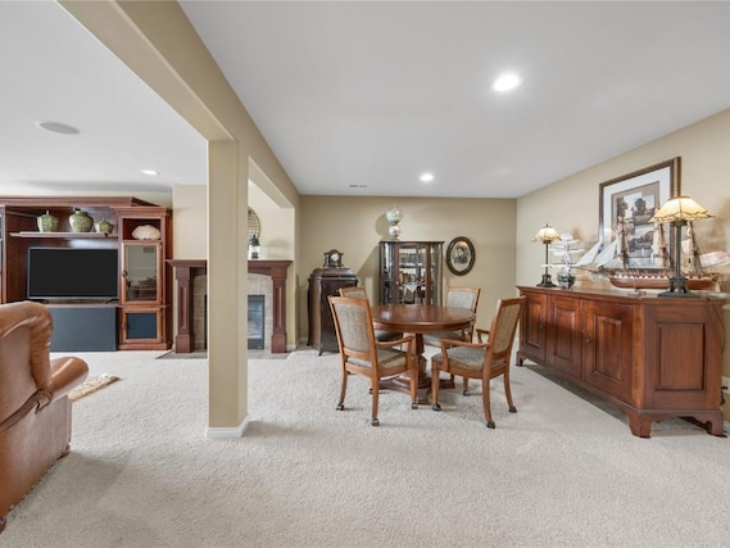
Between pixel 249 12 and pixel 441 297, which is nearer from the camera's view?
pixel 249 12

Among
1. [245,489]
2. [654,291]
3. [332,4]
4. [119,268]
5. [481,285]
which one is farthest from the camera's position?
[481,285]

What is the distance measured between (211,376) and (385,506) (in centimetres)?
138

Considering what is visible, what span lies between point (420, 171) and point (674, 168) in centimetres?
231

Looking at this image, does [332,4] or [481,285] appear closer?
[332,4]

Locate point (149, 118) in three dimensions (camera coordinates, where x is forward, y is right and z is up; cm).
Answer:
(258, -174, 125)

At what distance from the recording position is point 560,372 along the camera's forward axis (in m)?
3.05

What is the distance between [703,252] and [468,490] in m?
2.57

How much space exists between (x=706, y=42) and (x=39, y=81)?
12.7 ft

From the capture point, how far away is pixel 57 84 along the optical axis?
6.78ft

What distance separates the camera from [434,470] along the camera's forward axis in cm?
185

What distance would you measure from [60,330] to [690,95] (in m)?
7.10

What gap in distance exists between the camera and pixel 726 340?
2306 mm

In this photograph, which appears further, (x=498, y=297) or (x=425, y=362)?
(x=498, y=297)

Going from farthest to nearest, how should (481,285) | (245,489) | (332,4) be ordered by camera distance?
1. (481,285)
2. (245,489)
3. (332,4)

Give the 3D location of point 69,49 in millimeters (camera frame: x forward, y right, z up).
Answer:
(1736, -1605, 1222)

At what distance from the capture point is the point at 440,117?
248 cm

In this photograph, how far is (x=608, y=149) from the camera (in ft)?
10.2

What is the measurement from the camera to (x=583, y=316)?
9.16 ft

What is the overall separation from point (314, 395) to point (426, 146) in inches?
102

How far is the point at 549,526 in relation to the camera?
56.8 inches

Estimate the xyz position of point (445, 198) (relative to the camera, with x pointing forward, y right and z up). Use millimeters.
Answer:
(5306, 1346, 1262)

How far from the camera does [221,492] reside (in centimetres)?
167
